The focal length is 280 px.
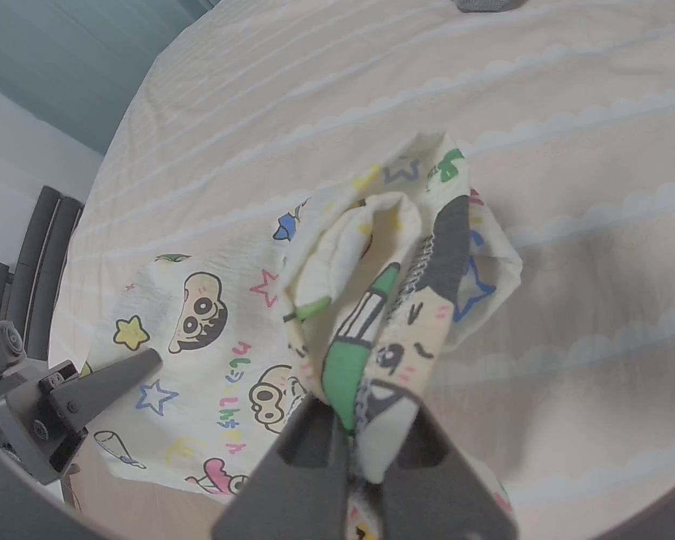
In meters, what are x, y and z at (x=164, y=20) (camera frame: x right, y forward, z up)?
(-0.962, 0.961, 1.262)

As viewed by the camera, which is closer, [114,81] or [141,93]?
[141,93]

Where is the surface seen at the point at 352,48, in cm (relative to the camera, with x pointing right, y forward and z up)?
(1.6, 27.5, 27.0)

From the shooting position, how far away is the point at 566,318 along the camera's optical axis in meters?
0.134

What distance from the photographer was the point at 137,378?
149mm

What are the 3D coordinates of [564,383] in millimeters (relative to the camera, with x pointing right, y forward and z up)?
(125, 127, -70)

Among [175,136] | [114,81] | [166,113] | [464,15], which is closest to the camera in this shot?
[464,15]

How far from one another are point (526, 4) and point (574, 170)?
21.5 centimetres

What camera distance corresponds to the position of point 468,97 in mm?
188

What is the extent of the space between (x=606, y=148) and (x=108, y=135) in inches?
106.33

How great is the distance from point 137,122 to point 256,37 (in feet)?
1.717

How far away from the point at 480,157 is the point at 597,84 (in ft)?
0.409

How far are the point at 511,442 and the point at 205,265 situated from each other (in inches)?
8.09

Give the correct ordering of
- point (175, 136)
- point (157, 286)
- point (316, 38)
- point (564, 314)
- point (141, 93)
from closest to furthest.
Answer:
1. point (564, 314)
2. point (157, 286)
3. point (316, 38)
4. point (175, 136)
5. point (141, 93)

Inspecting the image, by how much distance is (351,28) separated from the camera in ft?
0.943

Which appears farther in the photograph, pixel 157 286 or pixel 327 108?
pixel 327 108

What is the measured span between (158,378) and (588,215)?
11.09 inches

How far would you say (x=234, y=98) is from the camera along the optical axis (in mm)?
383

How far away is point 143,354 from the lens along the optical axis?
6.01 inches

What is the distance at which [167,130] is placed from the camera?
502 mm

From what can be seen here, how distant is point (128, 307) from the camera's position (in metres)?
0.162

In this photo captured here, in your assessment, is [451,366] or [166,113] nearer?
[451,366]

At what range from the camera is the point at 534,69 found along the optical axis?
16.1cm
